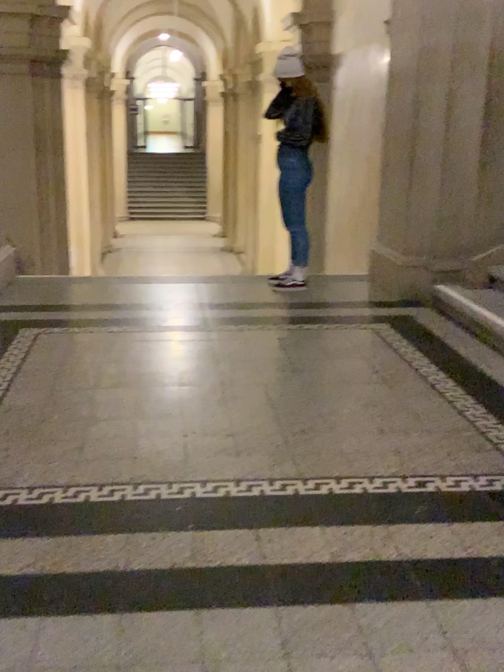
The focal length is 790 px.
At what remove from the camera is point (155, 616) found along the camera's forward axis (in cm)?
203

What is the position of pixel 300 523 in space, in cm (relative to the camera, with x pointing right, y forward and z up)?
(15, 251, -59)

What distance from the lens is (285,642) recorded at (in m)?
1.95

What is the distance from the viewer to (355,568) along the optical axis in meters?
2.27

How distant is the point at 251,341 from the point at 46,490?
6.61 feet

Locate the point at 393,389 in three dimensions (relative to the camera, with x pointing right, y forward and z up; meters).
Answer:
(0.66, 3.75, -0.25)

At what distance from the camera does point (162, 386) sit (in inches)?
146

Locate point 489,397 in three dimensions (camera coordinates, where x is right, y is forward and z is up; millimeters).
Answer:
(1084, 3647, -277)

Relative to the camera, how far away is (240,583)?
2.18m

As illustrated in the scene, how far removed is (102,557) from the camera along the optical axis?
2288mm

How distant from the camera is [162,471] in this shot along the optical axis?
283 centimetres

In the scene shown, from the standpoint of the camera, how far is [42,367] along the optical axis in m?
3.96

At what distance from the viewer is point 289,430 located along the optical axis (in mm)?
3233

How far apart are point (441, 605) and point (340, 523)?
1.55 feet
